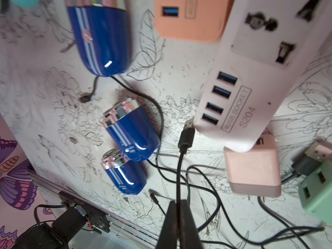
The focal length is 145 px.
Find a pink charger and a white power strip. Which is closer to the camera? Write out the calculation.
Pink charger: at (254, 172), depth: about 12.3 cm
White power strip: at (254, 89), depth: about 9.4 cm
Compare the depths: 9.4 < 12.3
Closer to the camera: white power strip
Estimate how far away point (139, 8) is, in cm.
13.4
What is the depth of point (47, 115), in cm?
30.0
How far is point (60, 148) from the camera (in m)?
0.336
